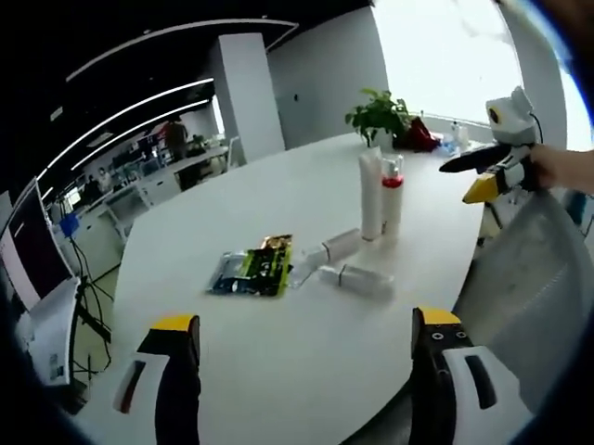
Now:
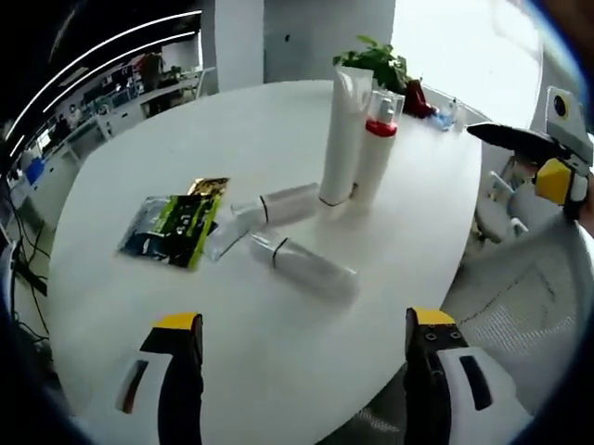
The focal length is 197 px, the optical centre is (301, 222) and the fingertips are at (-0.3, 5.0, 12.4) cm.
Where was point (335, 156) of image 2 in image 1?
[368, 207]
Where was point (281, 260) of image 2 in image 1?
[345, 280]
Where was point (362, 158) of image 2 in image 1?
[385, 206]
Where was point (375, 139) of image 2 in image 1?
[390, 190]
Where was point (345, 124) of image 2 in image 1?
[370, 185]
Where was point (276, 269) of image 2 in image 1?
[341, 287]
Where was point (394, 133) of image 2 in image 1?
[402, 183]
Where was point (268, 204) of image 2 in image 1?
[329, 246]
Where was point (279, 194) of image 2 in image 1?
[335, 238]
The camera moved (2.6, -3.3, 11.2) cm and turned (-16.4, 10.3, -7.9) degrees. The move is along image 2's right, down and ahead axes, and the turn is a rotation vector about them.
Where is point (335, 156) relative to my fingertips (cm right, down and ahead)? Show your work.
Same point in image 1: (368, 207)
Lens distortion: small
With the camera's turn undone = (368, 207) rotated by (16.4, -10.3, 7.9) degrees = (338, 157)
Parallax in x = 338 - 335 = 3 px, too small to triangulate
Depth by eye ≈ 18.3 cm
Right of the camera ≈ 3.4 cm
Down from the camera ≈ -6.5 cm
Offset = (right, down, depth) - fingertips = (3.4, -6.5, 18.3) - (-0.3, 5.0, 12.4) = (3.7, -11.5, 5.9) cm
If I closed now, would that point be between the fingertips? no
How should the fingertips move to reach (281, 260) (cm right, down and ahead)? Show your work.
Same point in image 1: (345, 280)
Lens distortion: too large to triangulate
Depth by eye ≈ 19.8 cm
Right of the camera ≈ -2.0 cm
Down from the camera ≈ 4.0 cm
Offset = (right, down, depth) - fingertips = (-2.0, 4.0, 19.8) - (-0.3, 5.0, 12.4) = (-1.7, -1.0, 7.4) cm
If I closed now, would that point be between the fingertips? no
